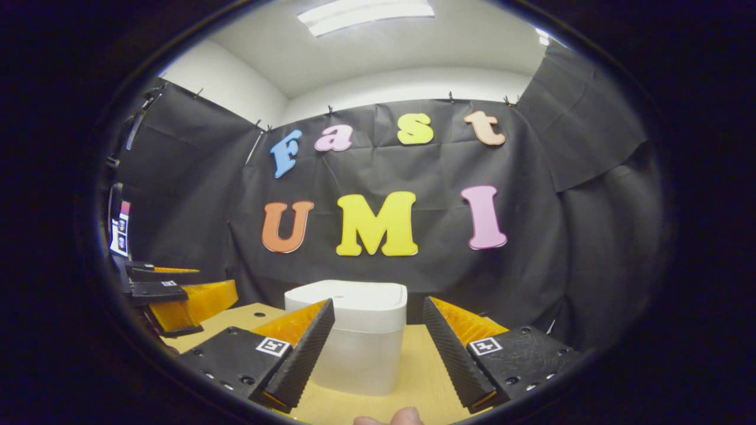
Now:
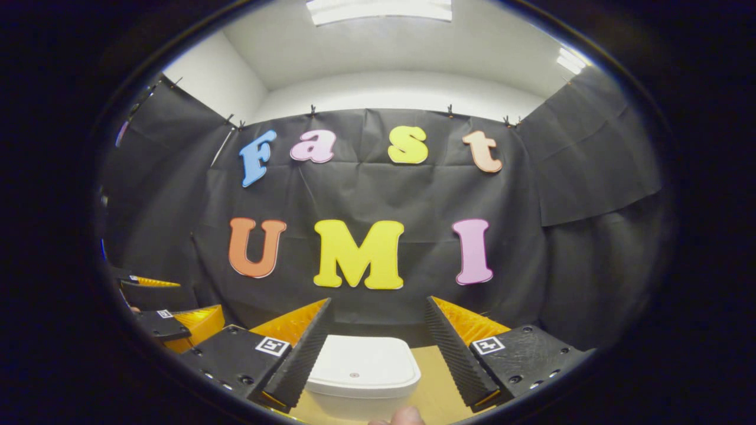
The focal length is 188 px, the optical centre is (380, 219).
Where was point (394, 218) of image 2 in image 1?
[407, 189]
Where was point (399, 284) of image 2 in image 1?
[414, 250]
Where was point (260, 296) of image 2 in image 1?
[287, 270]
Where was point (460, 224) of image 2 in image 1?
[469, 191]
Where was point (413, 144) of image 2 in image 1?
[419, 127]
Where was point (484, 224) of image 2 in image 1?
[492, 190]
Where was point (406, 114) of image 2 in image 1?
[412, 104]
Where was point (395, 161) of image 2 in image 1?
[405, 143]
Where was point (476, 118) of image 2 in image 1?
[477, 101]
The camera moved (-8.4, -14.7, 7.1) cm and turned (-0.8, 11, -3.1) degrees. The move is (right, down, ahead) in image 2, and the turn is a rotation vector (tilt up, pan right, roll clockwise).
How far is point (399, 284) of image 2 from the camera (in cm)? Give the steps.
Match in image 1: (414, 250)
Lens distortion: too large to triangulate
Depth: about 66.7 cm
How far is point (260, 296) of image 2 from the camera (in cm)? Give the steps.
Match in image 1: (287, 270)
Lens distortion: too large to triangulate
Depth: about 63.6 cm
